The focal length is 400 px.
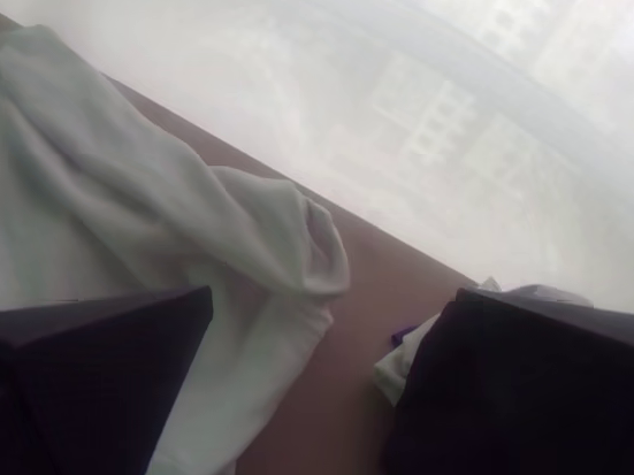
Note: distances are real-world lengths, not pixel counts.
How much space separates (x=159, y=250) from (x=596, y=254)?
23.86 inches

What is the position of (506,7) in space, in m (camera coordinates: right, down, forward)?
(0.222, -0.265, 0.365)

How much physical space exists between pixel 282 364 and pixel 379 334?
10.2cm

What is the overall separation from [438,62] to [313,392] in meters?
0.40

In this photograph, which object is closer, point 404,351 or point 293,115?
point 404,351

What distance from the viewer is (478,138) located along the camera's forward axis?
1.589ft

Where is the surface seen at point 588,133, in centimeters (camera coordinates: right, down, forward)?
(35.1, -12.6, 41.1)

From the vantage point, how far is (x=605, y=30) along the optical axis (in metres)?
0.32

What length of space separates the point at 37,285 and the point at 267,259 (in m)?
0.20

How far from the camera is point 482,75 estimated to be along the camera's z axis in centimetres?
43.1

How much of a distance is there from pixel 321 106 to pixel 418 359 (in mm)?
375

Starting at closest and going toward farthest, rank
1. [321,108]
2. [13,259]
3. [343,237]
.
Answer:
1. [13,259]
2. [343,237]
3. [321,108]

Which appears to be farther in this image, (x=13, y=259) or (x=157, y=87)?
(x=157, y=87)

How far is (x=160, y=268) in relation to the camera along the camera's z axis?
1.064 ft

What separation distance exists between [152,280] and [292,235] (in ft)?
0.42

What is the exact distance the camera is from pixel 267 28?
489 mm

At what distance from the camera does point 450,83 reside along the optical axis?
454mm

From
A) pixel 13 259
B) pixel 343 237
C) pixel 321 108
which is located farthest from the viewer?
pixel 321 108

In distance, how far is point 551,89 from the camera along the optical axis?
1.314ft

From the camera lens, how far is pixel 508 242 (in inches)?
21.82

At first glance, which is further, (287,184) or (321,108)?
(321,108)

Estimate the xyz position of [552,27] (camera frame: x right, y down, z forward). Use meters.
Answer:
(0.275, -0.240, 0.352)

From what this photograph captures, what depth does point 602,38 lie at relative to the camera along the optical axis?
330 millimetres
